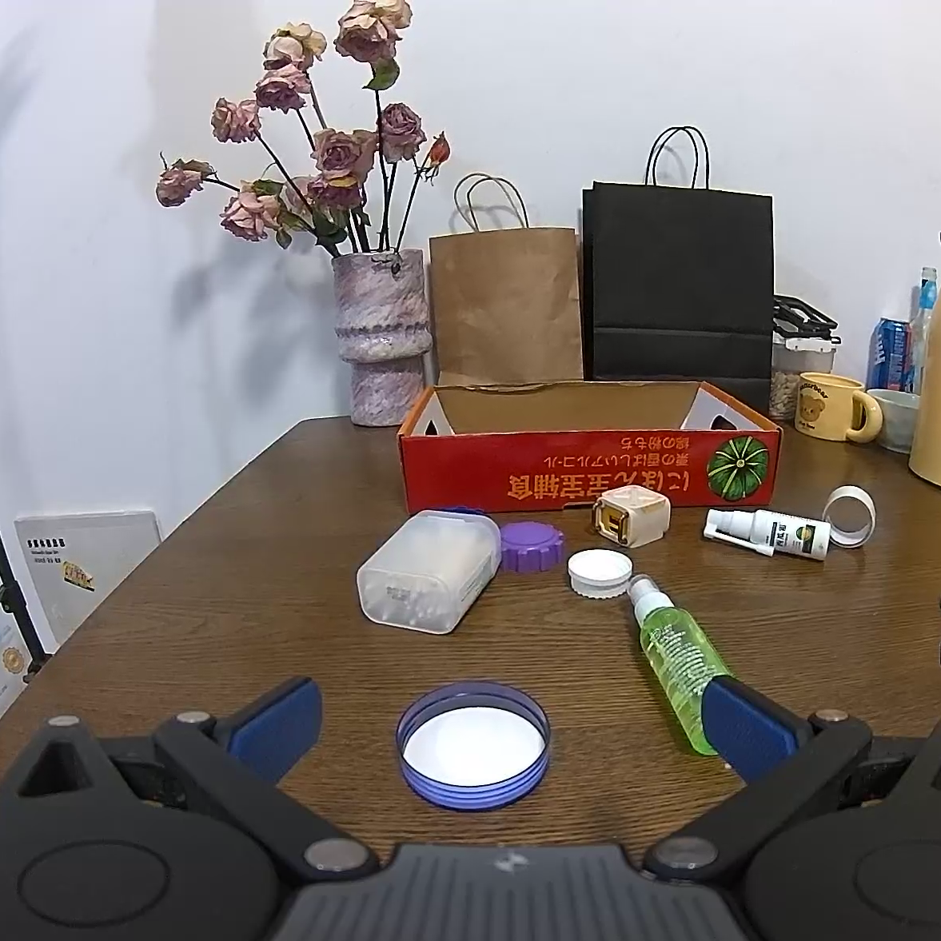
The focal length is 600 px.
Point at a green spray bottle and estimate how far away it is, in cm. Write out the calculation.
Position in the image: (679, 651)
Edge pixels: (656, 674), (712, 646)
Span in the image = sqrt((712 - 656)^2 + (674 - 646)^2) = 63 px
True span: about 3.1 cm
Distance from the camera = focal length * true span / span in the image = 600 * 3.1 / 63 = 29.5 cm
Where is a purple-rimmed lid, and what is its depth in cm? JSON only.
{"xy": [532, 546], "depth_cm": 41.6}
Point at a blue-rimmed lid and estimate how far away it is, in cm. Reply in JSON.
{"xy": [466, 741], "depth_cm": 26.6}
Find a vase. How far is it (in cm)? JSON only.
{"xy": [381, 301], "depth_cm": 72.2}
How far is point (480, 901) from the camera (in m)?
0.052
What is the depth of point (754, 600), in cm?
37.4
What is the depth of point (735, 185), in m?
0.757
